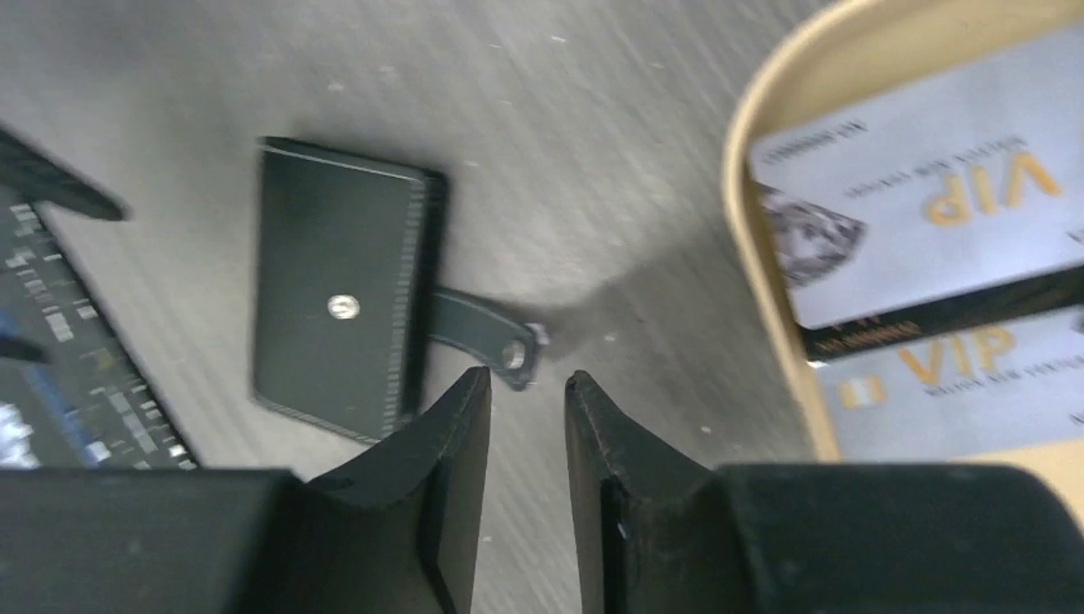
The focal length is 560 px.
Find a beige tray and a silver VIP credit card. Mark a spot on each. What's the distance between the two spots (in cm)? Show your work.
Beige tray: pixel (874, 44), depth ≈ 14.8 cm
Silver VIP credit card: pixel (923, 186), depth ≈ 13.9 cm
Gap in the image plane ≈ 4.1 cm
Depth gap = 14.8 - 13.9 = 0.9 cm
Distance = √(gap in the image plane² + depth gap²) = √(4.1² + 0.9²) = 4.2 cm
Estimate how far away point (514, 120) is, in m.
0.184
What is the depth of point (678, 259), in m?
0.177
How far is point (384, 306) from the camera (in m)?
0.191
